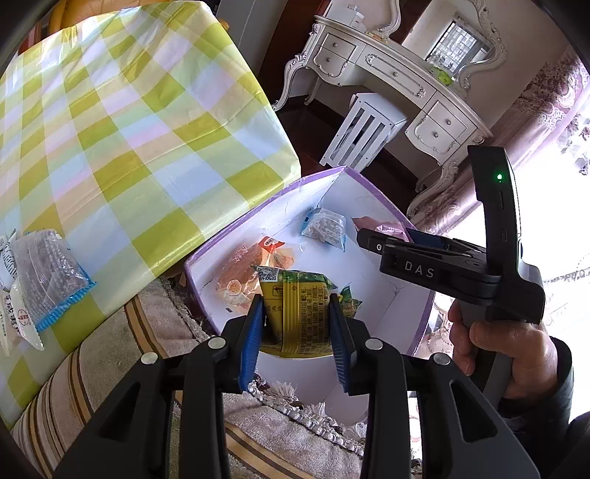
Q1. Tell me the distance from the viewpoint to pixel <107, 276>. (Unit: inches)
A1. 5.3 in

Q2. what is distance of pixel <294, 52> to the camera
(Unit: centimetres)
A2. 108.4 cm

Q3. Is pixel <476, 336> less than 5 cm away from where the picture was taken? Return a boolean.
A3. False

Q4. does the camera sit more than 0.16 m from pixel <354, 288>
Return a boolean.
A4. True

